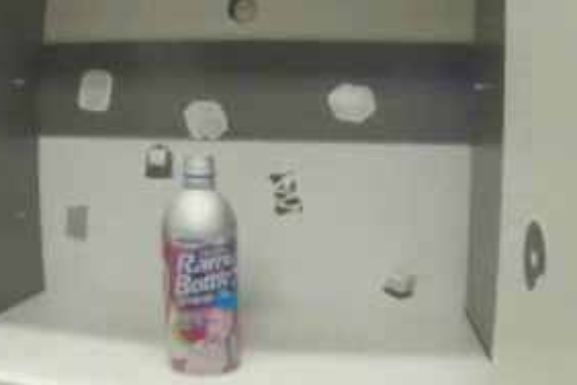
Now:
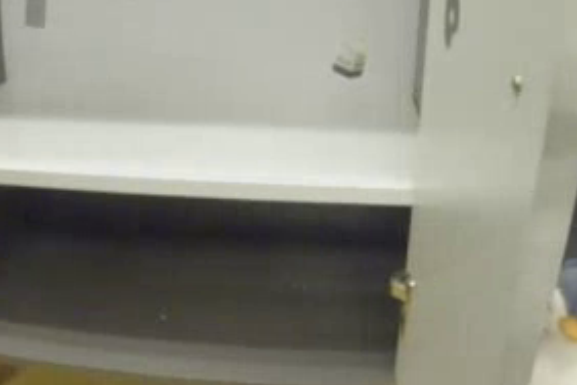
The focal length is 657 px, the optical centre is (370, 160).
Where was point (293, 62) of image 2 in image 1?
[344, 286]
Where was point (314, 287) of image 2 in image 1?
out of view
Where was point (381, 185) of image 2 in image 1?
out of view
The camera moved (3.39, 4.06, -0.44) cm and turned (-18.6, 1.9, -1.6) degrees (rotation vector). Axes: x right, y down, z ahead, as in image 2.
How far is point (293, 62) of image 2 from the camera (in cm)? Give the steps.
Same point in image 1: (344, 286)
Lens distortion: too large to triangulate
Depth by eye ~ 76.8 cm
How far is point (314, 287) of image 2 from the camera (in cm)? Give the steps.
Same point in image 1: out of view, so can't triangulate
Depth by eye ~ 72.6 cm
